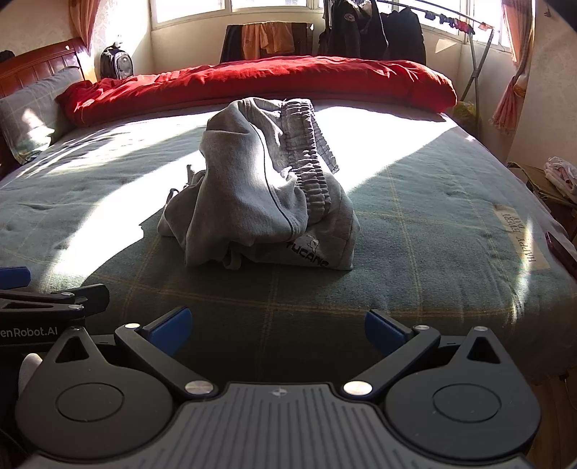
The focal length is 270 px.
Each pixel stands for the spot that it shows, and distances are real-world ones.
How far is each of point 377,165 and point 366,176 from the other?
0.057 meters

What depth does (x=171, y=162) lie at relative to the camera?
0.488m

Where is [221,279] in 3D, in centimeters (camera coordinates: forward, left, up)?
(27.7, 6.1, -3.3)

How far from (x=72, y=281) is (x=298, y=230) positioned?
0.290 meters

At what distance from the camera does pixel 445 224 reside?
334 millimetres

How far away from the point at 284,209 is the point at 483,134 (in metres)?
2.379

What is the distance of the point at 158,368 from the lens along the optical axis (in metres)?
0.061

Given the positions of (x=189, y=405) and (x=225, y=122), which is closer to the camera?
(x=189, y=405)

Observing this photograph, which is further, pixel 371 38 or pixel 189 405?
pixel 371 38

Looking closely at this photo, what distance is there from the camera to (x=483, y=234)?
322mm

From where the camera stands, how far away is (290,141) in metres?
0.294

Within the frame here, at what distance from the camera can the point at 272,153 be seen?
0.933 feet

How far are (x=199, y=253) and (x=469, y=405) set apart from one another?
0.768 feet

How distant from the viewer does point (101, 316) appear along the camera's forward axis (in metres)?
0.247

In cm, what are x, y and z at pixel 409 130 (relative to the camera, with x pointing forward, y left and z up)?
(62.3, -35.6, 32.3)

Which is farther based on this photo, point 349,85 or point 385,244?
point 349,85

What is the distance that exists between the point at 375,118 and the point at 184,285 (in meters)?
0.696

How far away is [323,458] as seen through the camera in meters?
0.036

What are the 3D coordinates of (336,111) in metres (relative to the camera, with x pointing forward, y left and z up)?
(0.712, -0.169, 0.406)

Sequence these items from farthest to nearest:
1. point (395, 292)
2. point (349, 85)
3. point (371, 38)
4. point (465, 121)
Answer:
point (465, 121)
point (371, 38)
point (349, 85)
point (395, 292)

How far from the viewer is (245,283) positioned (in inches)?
10.78

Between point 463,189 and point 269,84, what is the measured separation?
713 mm

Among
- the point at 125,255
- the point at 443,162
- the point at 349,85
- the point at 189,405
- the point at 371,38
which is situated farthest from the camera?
the point at 371,38
